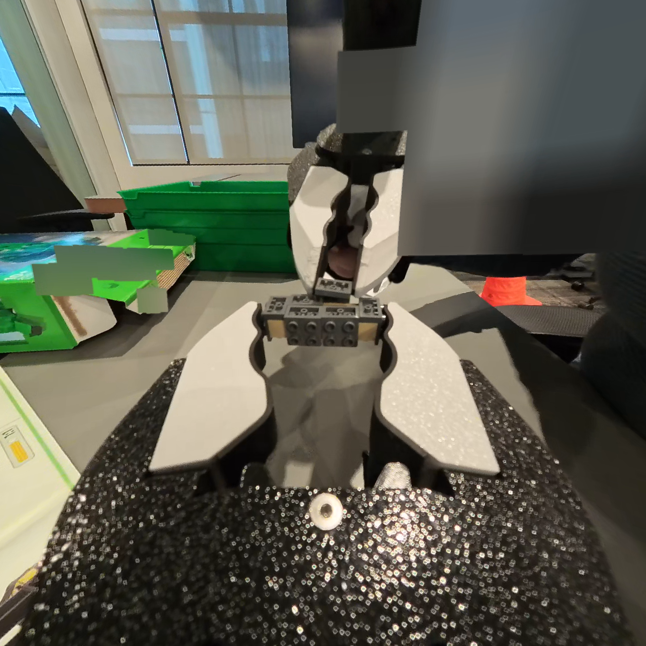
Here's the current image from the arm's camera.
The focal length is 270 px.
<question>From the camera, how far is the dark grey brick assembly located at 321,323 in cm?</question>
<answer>Roughly 11.6 centimetres from the viewpoint.</answer>
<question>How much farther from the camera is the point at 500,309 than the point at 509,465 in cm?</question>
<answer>Just about 39.4 centimetres.</answer>
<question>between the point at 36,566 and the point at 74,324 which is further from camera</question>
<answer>It would be the point at 74,324.</answer>
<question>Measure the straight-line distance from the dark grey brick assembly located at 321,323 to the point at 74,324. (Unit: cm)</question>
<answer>Just about 29.8 centimetres.</answer>
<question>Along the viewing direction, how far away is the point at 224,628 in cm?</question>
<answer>Close to 3.8 centimetres.</answer>
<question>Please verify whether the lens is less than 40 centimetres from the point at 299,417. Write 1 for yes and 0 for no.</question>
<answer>1</answer>
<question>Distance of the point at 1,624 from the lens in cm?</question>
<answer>The point at 1,624 sits about 10.7 centimetres away.</answer>
